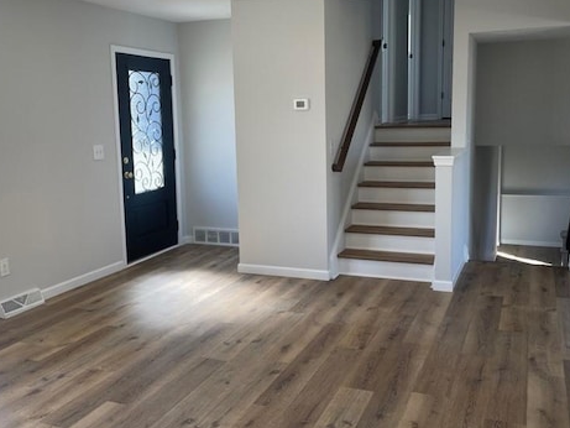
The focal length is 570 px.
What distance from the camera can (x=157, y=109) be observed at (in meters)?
5.81

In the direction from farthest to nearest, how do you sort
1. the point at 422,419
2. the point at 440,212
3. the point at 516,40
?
the point at 516,40, the point at 440,212, the point at 422,419

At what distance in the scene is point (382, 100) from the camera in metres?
7.09

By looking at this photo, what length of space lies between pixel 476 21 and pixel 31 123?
12.3 feet

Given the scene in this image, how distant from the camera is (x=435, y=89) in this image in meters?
7.71

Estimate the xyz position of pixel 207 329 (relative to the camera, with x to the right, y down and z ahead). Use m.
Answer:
(-0.52, 0.77, 3.89)

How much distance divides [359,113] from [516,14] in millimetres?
1563

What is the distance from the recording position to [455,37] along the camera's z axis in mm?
4985

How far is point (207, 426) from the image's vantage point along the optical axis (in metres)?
2.72

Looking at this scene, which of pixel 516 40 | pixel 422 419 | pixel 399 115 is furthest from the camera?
pixel 399 115

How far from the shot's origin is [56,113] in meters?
4.52

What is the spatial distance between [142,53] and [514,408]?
14.5ft

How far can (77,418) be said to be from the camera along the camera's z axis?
9.15 ft

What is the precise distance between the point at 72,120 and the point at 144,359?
224cm

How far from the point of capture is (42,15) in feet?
14.2

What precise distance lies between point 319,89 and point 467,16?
1481 mm

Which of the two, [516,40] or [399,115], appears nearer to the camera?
[516,40]

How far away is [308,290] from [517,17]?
2.85 meters

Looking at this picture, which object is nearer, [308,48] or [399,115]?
[308,48]

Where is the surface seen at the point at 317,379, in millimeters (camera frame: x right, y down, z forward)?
(174, 896, 3176)

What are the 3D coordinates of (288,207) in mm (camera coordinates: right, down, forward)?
(31, -62, 4965)

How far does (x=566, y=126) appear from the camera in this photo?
618 cm

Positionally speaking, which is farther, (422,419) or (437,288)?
(437,288)
